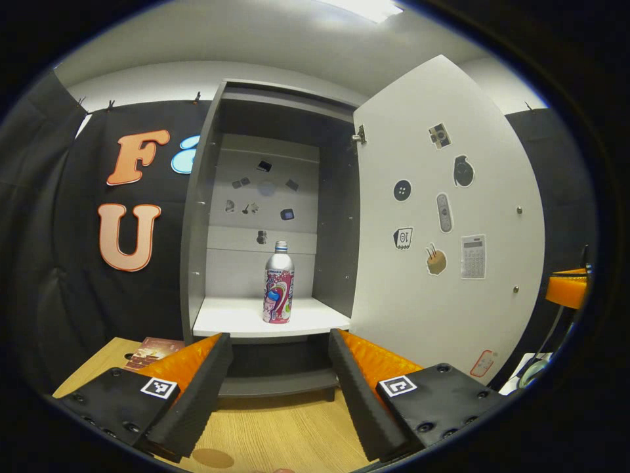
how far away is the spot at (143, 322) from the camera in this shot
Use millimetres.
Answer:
617 millimetres
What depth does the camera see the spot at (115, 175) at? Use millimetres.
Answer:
590 millimetres
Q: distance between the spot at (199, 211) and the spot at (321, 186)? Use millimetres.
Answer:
438 millimetres
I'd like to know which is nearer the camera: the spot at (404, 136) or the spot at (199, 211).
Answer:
the spot at (404, 136)
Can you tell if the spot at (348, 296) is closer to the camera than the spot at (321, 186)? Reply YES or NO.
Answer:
YES
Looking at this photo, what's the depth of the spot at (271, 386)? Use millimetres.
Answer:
393 millimetres
